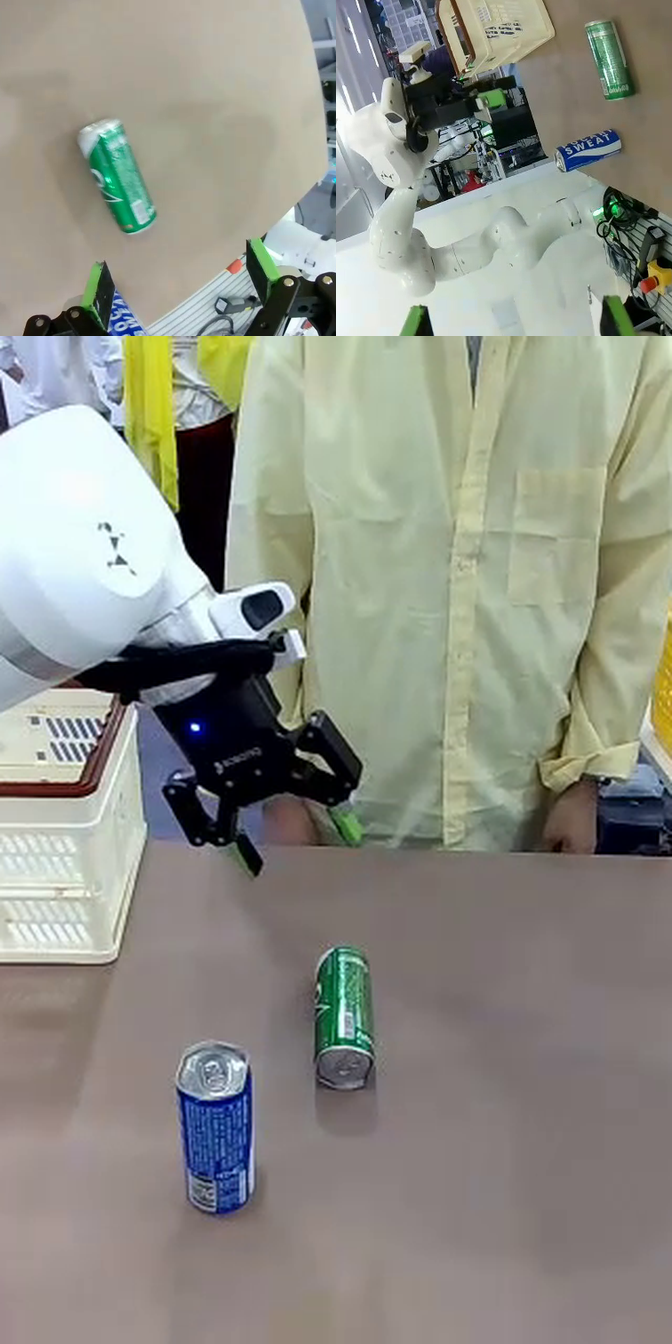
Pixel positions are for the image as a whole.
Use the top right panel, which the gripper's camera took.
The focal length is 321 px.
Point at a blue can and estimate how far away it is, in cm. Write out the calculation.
Position in the image: (587, 149)
Edges: (583, 138), (592, 163)
Apparent size = sqrt((592 - 583)**2 + (163 - 138)**2) = 27 px
Physical size ~ 5.1 cm
Distance = focal length * physical size / apparent size = 321 * 5.1 / 27 = 60.6 cm
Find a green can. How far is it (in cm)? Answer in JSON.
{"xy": [610, 59], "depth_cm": 45.4}
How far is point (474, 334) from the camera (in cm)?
229.5
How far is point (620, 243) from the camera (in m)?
0.965
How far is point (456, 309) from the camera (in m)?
2.201
